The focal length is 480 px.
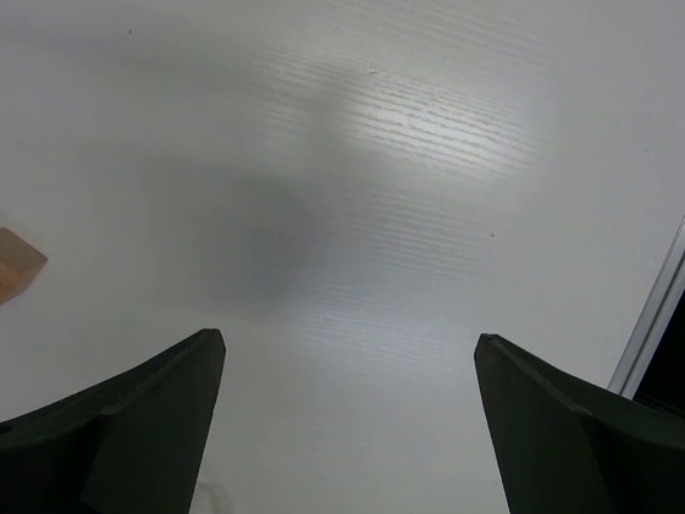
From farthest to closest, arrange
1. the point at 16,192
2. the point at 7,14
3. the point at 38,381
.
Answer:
the point at 38,381, the point at 16,192, the point at 7,14

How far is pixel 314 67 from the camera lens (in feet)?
0.868

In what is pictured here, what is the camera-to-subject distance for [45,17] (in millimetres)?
254

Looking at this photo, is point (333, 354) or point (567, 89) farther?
point (333, 354)

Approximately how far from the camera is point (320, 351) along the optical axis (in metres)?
0.315

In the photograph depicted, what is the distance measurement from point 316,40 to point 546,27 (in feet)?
0.411

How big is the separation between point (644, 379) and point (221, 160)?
320 mm

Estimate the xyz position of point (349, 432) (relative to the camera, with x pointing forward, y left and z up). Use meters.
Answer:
(0.334, -0.005, -0.124)

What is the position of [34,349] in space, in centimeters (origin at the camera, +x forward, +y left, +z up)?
(30.9, 19.8, -6.0)

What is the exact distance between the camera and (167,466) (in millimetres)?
104

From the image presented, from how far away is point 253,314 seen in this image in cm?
30.6

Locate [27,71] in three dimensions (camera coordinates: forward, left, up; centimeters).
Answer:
(26.2, 16.8, 9.9)

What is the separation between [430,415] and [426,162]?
0.572 feet

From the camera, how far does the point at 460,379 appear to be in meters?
0.324

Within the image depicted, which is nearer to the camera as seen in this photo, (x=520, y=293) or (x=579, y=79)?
(x=579, y=79)

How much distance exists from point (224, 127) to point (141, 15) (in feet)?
0.225

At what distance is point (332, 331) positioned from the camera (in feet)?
1.020

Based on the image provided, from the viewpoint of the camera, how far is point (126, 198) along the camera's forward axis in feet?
0.926

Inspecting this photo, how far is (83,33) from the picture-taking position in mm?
257

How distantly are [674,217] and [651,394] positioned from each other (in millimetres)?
131

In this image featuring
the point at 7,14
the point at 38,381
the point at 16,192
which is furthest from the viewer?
the point at 38,381

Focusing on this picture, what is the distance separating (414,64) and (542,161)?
0.311 ft
